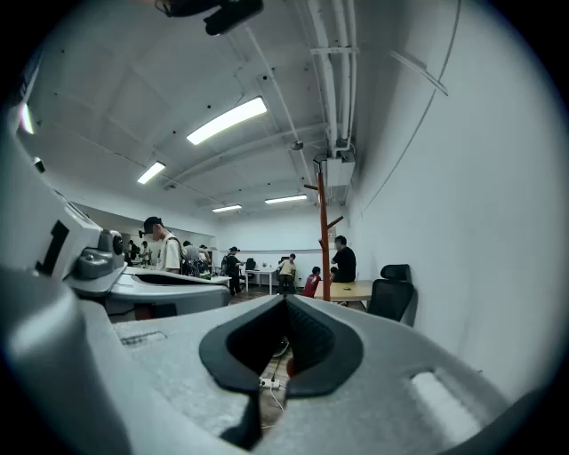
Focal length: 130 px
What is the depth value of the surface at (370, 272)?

220 centimeters

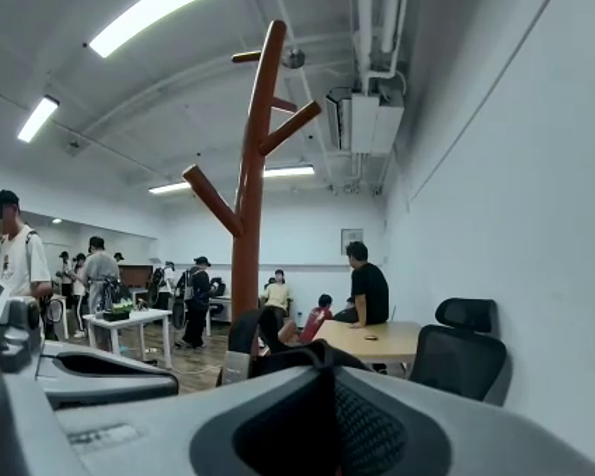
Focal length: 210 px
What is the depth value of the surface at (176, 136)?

319 centimeters

